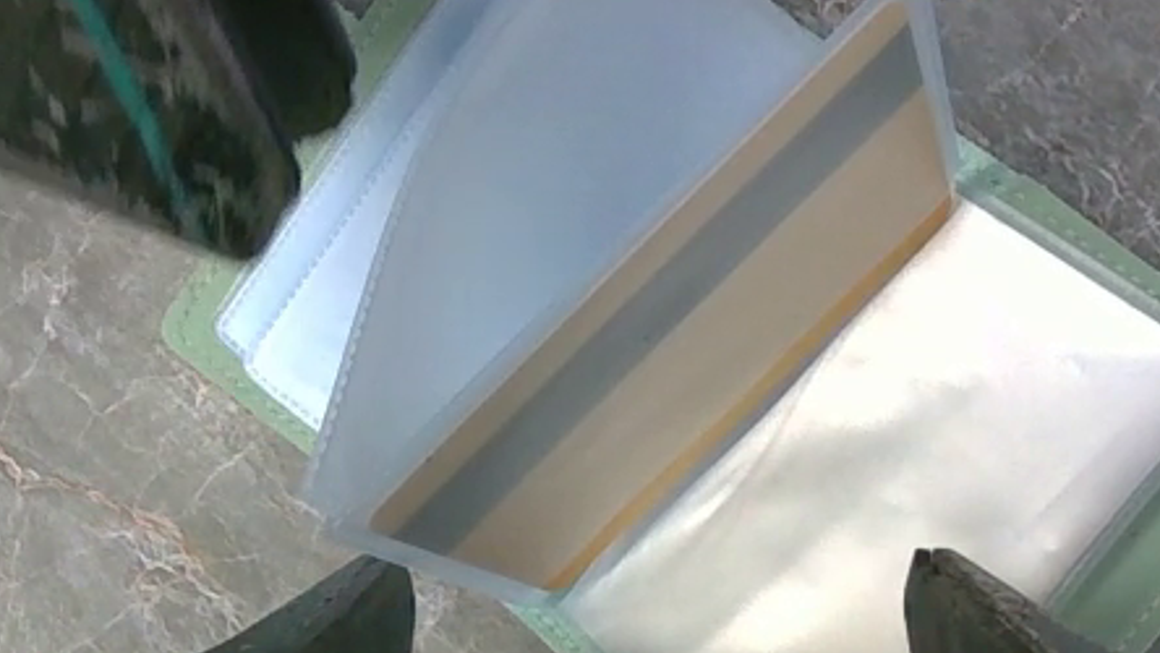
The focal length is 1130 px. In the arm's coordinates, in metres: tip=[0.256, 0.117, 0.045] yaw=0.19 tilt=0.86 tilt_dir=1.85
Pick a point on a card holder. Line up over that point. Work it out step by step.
Card holder: pixel (926, 468)
Where the gripper would land: (675, 550)
Gap right in the picture ~ 0.038 m
Gap up in the picture ~ 0.013 m
Picture right, in the arm's axes = (cos(yaw), sin(yaw)) = (cos(0.19), sin(0.19)) = (0.982, 0.189)
Picture up, in the arm's axes = (-sin(yaw), cos(yaw)) = (-0.189, 0.982)
Move = gap right * picture right + gap up * picture up = 0.038 * (0.982, 0.189) + 0.013 * (-0.189, 0.982) = (0.035, 0.020) m
Goal = tip + move = (0.256, 0.117) + (0.035, 0.020) = (0.291, 0.137) m
Distance to move = sqrt(0.035**2 + 0.020**2) = 0.040 m
Lined up already (within 0.02 m)? 0.040 >= 0.02, so no
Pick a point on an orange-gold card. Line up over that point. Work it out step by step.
Orange-gold card: pixel (691, 364)
Where the gripper would land: (675, 550)
Gap right in the picture ~ 0.005 m
Gap up in the picture ~ 0.027 m
Picture right, in the arm's axes = (cos(yaw), sin(yaw)) = (cos(0.19), sin(0.19)) = (0.982, 0.189)
Picture up, in the arm's axes = (-sin(yaw), cos(yaw)) = (-0.189, 0.982)
Move = gap right * picture right + gap up * picture up = 0.005 * (0.982, 0.189) + 0.027 * (-0.189, 0.982) = (0.000, 0.027) m
Goal = tip + move = (0.256, 0.117) + (0.000, 0.027) = (0.256, 0.144) m
Distance to move = sqrt(0.000**2 + 0.027**2) = 0.027 m
Lined up already (within 0.02 m)? 0.027 >= 0.02, so no
